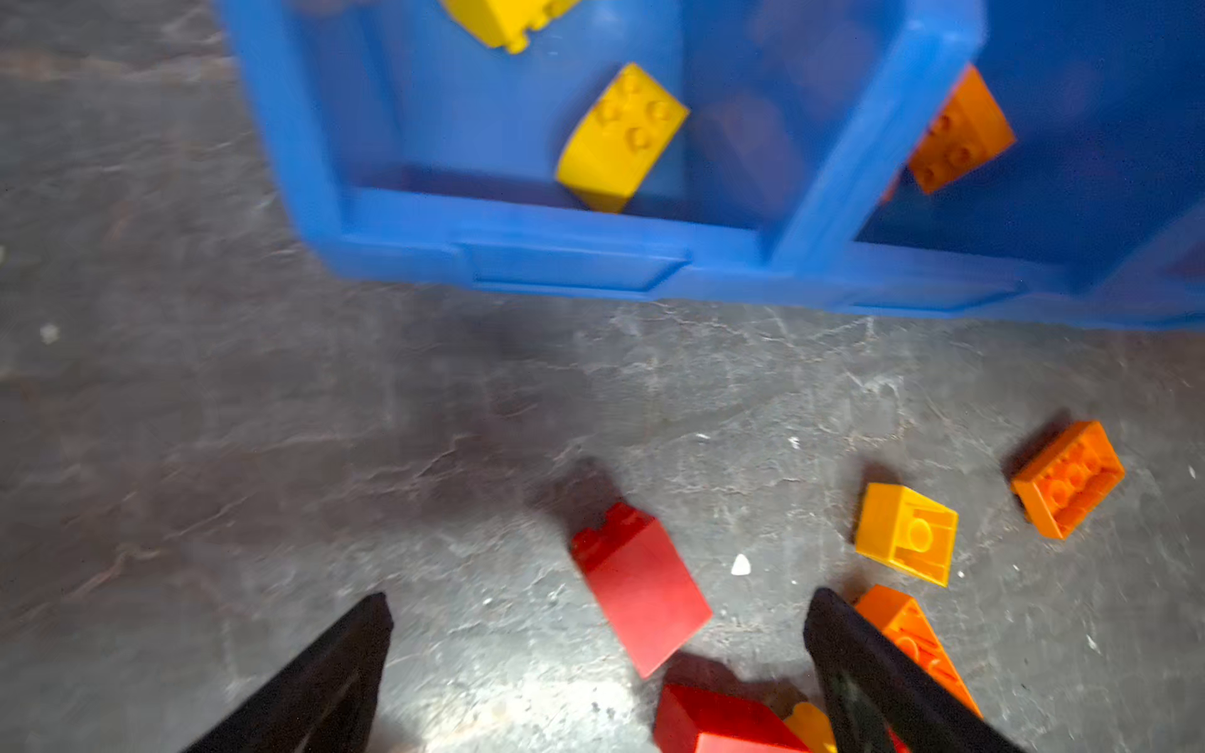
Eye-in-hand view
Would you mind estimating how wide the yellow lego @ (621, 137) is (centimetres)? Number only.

3.2

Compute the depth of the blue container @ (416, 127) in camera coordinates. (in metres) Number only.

0.174

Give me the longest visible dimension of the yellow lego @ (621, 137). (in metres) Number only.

0.057

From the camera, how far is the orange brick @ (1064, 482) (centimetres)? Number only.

22.6

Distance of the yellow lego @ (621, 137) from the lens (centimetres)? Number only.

17.5

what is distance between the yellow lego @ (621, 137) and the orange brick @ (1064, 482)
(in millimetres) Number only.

285

